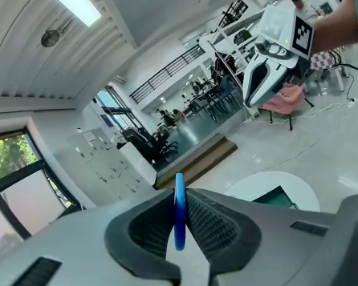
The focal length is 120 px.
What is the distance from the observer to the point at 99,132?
2.181 meters

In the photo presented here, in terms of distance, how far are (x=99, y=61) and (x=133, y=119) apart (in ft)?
12.016

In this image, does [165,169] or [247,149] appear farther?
[165,169]

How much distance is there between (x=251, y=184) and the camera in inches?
25.69

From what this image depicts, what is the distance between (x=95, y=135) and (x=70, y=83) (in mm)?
1337

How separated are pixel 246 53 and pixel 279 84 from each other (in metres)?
2.838

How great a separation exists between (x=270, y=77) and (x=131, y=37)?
2810 mm

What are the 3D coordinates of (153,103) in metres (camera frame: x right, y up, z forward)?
(-1.186, 1.831, 5.395)

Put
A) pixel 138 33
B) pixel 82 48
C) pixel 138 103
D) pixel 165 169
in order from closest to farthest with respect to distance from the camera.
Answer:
pixel 82 48, pixel 138 33, pixel 165 169, pixel 138 103

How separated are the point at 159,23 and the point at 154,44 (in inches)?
20.12

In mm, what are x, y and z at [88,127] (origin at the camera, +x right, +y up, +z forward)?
(-2285, 364, 2632)

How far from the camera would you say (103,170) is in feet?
5.663

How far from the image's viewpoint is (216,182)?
2011mm

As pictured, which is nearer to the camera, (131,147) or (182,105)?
(131,147)

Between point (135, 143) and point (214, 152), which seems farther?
point (135, 143)

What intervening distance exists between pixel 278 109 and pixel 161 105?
4749mm

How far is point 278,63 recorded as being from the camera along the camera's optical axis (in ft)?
0.509

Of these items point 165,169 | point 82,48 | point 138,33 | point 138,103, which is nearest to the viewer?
point 82,48

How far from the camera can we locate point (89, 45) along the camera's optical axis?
1.440 meters

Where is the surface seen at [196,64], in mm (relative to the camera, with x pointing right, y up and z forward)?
(812, 3619, 4884)

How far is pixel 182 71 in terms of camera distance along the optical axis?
16.189ft

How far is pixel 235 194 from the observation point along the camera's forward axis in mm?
672

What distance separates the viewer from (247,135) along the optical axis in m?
2.408
